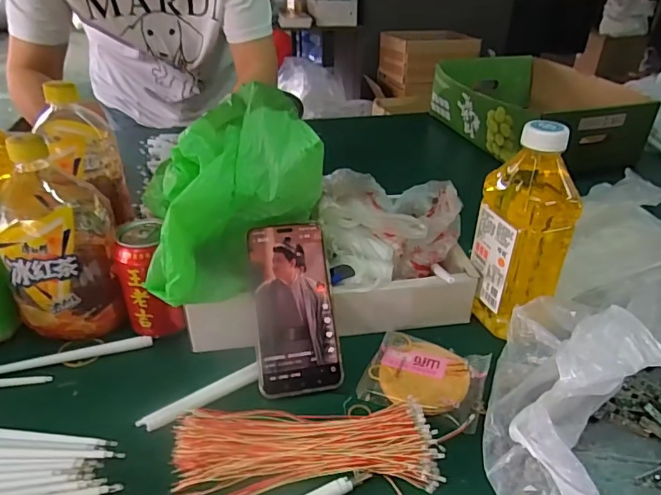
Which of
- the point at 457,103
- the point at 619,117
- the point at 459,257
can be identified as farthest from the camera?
the point at 457,103

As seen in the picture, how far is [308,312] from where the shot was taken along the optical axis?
47.3cm

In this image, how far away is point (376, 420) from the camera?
1.349ft

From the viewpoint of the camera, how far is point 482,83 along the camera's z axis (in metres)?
1.235

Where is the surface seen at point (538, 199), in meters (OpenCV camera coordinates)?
(0.195, -0.045, 0.451)

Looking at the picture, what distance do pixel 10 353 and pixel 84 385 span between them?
103 millimetres

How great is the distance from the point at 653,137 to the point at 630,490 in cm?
91.5

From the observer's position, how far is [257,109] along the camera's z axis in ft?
1.390

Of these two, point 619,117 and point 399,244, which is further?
point 619,117

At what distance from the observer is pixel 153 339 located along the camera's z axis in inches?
20.64

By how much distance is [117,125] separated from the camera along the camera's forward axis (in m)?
1.236

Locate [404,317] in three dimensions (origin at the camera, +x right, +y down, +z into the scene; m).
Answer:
(0.080, 0.075, 0.523)

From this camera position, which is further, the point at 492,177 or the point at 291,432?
the point at 492,177

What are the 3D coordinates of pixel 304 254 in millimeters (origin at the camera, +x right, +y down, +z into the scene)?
(-25, 7, 486)

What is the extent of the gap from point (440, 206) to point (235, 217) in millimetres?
241

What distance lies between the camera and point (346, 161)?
1417 millimetres

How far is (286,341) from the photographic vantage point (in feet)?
1.518

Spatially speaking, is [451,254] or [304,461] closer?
[304,461]

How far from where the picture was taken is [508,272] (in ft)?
1.580

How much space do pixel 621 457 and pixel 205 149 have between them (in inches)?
16.94

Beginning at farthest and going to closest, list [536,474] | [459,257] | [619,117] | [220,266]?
1. [619,117]
2. [459,257]
3. [220,266]
4. [536,474]

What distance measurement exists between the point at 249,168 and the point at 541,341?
0.321 metres

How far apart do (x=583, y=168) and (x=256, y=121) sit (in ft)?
2.695
